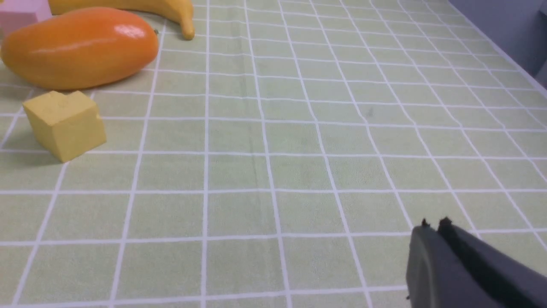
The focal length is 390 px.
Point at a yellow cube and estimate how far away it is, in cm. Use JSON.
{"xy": [64, 124], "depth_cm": 26.1}
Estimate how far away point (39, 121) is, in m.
0.26
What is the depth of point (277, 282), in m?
0.23
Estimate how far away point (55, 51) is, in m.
0.31
